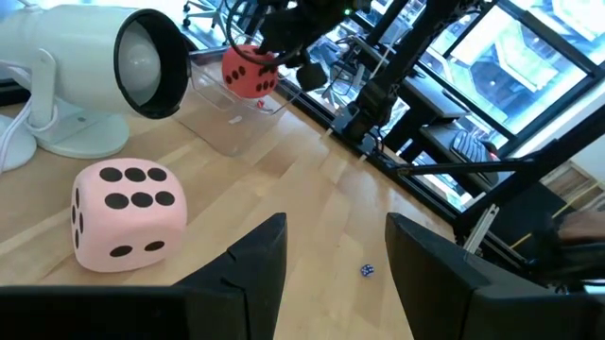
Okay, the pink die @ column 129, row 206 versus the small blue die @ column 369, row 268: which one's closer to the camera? the pink die
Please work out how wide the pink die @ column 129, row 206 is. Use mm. approximately 107 millimeters
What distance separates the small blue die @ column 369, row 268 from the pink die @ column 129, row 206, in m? approximately 0.427 meters
